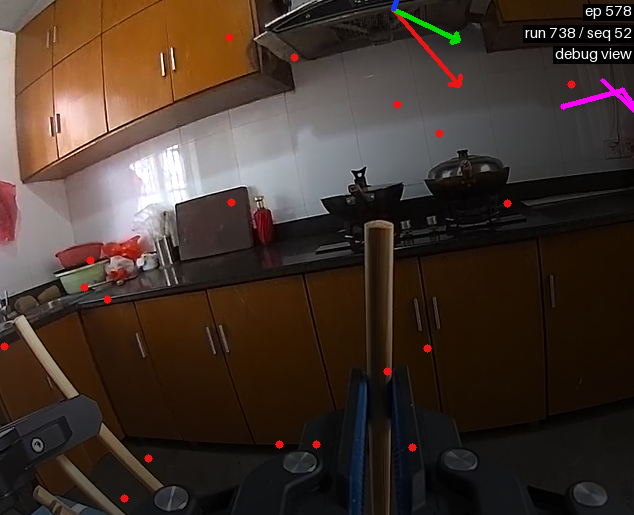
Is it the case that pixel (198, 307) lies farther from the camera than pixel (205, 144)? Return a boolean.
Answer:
False
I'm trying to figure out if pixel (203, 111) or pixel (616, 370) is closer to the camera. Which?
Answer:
Pixel (616, 370), it seems.
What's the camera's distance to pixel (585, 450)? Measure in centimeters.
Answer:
Roughly 107 cm from the viewpoint.
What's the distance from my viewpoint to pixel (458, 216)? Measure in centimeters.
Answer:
I'd say 141 cm.
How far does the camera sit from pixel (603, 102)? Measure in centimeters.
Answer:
The depth is 144 cm.
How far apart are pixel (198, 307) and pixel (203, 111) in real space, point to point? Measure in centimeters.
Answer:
roughly 95 cm
